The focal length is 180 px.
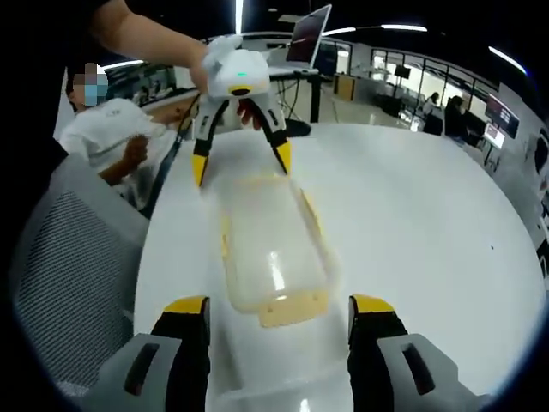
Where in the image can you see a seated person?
(111,129)

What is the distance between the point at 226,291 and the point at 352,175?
0.264 m

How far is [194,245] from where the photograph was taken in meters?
0.200

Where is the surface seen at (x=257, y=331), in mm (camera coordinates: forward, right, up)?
(137, -18, -109)

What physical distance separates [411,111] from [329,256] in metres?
4.880

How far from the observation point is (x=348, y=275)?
0.563 feet

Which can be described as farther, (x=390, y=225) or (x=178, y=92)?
(x=178, y=92)

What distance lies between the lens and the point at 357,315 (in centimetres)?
8.1

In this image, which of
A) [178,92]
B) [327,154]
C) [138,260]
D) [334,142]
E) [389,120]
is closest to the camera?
[138,260]

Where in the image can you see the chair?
[76,275]

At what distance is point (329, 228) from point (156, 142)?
2.374 feet

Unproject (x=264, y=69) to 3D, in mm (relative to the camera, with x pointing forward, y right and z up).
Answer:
(154, -14, 155)

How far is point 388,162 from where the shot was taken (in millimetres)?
331

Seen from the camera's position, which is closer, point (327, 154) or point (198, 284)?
point (198, 284)

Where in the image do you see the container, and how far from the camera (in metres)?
[274, 257], 0.190 metres

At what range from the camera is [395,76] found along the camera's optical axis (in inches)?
109.05

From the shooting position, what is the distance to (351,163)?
31.9 cm

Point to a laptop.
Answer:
(309, 39)

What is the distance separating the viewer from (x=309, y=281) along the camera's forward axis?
0.170 metres

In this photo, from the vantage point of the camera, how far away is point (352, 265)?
180mm

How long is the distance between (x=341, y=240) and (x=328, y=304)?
79 mm
